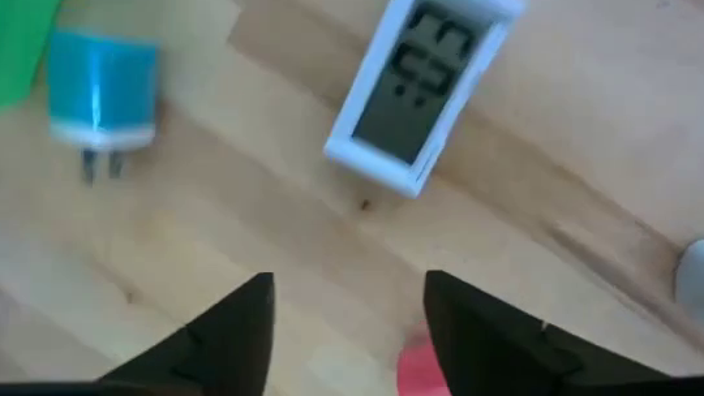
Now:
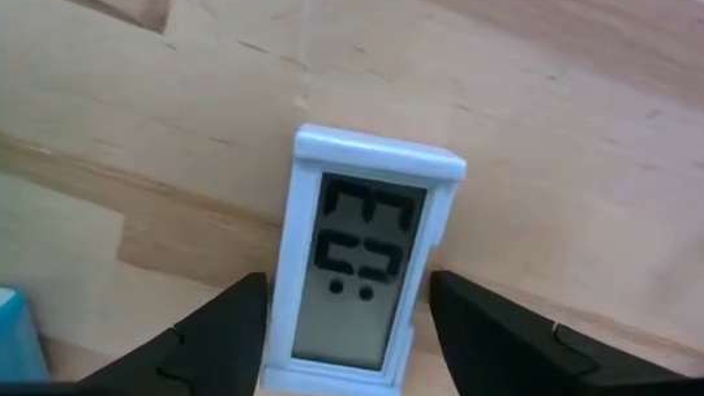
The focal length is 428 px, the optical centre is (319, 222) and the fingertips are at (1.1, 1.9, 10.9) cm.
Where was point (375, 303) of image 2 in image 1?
[423, 112]
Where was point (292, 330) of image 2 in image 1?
[359, 114]
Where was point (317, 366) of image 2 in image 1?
[368, 146]
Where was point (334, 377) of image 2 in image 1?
[377, 157]
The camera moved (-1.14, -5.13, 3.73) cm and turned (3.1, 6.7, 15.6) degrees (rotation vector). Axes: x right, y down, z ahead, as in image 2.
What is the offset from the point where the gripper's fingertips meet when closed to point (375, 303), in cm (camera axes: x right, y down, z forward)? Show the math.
Match in image 1: (423, 112)
Lens distortion: small
With the camera's turn undone = (423, 112) rotated by (-3.1, -6.7, -15.6) degrees = (342, 121)
Disparity in y = 121 - 303 = -182 px
Pixels from centre = 121 - 222 = -101 px
Depth = (focal length × move down - pixels from centre × move ahead) / disparity = (428 × (-5.13) - (-101) × 3.73) / (-182) = (-2195.64 - (-376.73)) / (-182) = -1818.91 / (-182) = 10.0 cm
Right of the camera = (x - centre x) × depth / focal length = (375 - 319) × 10.0 / 428 = 1.3 cm
Down from the camera = (y - centre y) × depth / focal length = (303 - 222) × 10.0 / 428 = 1.9 cm
From the fingertips = (right, down, depth) - fingertips = (1.3, 1.9, 10.0) - (1.1, 1.9, 10.9) = (0.2, 0.0, -0.9) cm
Between the fingers? yes
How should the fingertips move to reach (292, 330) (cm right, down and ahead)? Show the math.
Match in image 1: (359, 114)
Lens distortion: small
With the camera's turn undone = (359, 114) rotated by (-3.1, -6.7, -15.6) degrees = (282, 138)
Disparity in y = 138 - 330 = -192 px
Pixels from centre = 138 - 222 = -84 px
Depth = (focal length × move down - pixels from centre × move ahead) / disparity = (428 × (-5.13) - (-84) × 3.73) / (-192) = (-2195.64 - (-313.32)) / (-192) = -1882.32 / (-192) = 9.8 cm
Right of the camera = (x - centre x) × depth / focal length = (292 - 319) × 9.8 / 428 = -0.6 cm
Down from the camera = (y - centre y) × depth / focal length = (330 - 222) × 9.8 / 428 = 2.5 cm
From the fingertips = (right, down, depth) - fingertips = (-0.6, 2.5, 9.8) - (1.1, 1.9, 10.9) = (-1.7, 0.6, -1.1) cm
Between the fingers? yes
